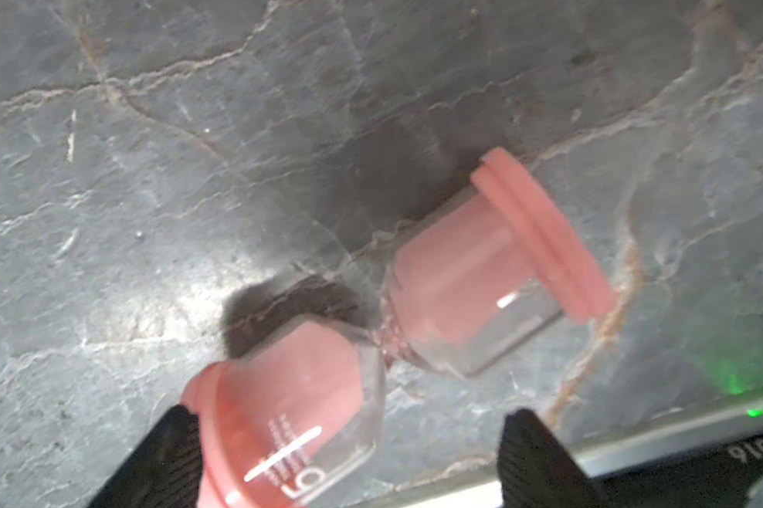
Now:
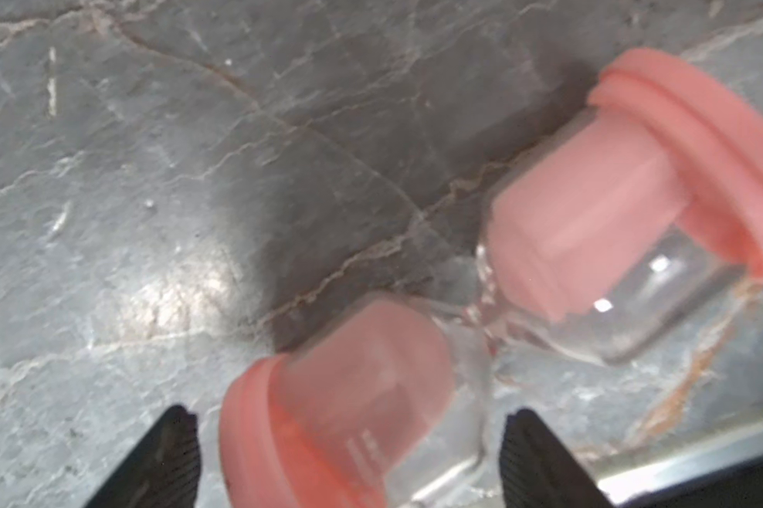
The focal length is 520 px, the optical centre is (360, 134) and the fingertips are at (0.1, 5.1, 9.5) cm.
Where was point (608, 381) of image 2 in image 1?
[495, 400]
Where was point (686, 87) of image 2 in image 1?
[516, 184]
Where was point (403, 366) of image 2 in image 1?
[321, 376]
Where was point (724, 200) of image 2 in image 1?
[540, 270]
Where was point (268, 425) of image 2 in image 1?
[215, 417]
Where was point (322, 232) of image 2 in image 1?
[272, 265]
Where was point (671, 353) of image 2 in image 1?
[544, 381]
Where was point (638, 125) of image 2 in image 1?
[491, 206]
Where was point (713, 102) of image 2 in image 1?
[531, 196]
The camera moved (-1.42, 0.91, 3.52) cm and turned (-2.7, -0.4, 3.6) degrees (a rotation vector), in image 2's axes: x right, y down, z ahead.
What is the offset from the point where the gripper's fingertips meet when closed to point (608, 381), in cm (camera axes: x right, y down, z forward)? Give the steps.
Match in image 1: (495, 400)
Lens distortion: small
Without the rotation = (495, 400) rotated by (2.7, 0.4, -3.6) degrees = (511, 361)
Shift in x = 511 - 608 = -97 px
Pixels from centre = 511 - 360 = 151 px
Depth = (focal length × move right - pixels from centre × move ahead) / shift = (520 × (-1.42) - 151 × 3.52) / (-97) = (-738.4 - 531.52) / (-97) = -1269.92 / (-97) = 13.1 cm
Right of the camera ≈ 6.3 cm
Down from the camera ≈ 5.8 cm
Offset = (right, down, depth) - fingertips = (6.3, 5.8, 13.1) - (0.1, 5.1, 9.5) = (6.2, 0.7, 3.6) cm
Between the fingers? no
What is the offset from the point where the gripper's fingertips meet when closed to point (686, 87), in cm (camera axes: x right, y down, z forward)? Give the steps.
Match in image 1: (516, 184)
Lens distortion: small
Without the rotation = (516, 184) rotated by (2.7, 0.4, -3.6) degrees = (522, 149)
Shift in x = 522 - 686 = -164 px
Pixels from centre = 522 - 360 = 162 px
Depth = (focal length × move right - pixels from centre × move ahead) / shift = (520 × (-1.42) - 162 × 3.52) / (-164) = (-738.4 - 570.24) / (-164) = -1308.64 / (-164) = 8.0 cm
Right of the camera = (x - centre x) × depth / focal length = (686 - 360) × 8.0 / 520 = 5.0 cm
Down from the camera = (y - centre y) × depth / focal length = (87 - 134) × 8.0 / 520 = -0.7 cm
Offset = (right, down, depth) - fingertips = (5.0, -0.7, 8.0) - (0.1, 5.1, 9.5) = (4.9, -5.8, -1.5) cm
Between the fingers? no
